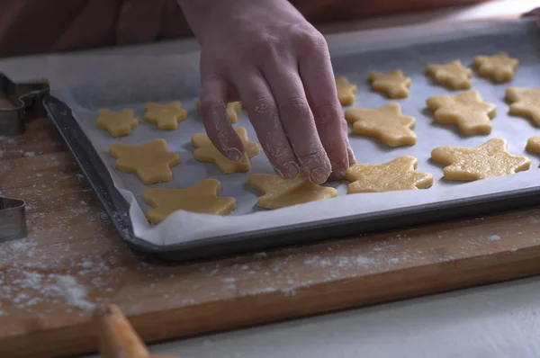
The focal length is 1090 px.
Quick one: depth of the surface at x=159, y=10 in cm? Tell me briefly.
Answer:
About 82.8 centimeters from the camera.
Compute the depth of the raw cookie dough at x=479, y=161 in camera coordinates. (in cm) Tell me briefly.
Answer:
It's 69.9 centimeters away.
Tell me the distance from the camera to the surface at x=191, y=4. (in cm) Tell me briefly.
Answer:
Looks like 74.4 centimeters.
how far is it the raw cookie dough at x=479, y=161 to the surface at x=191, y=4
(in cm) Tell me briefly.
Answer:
Just about 22.0 centimeters.
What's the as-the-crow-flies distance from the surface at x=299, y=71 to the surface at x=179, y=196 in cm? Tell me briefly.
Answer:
Looks like 10.8 centimeters.
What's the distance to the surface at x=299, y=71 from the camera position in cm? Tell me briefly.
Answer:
Roughly 67.9 centimeters.
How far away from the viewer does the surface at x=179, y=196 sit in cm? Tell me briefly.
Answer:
I'd say 66.0 centimeters.
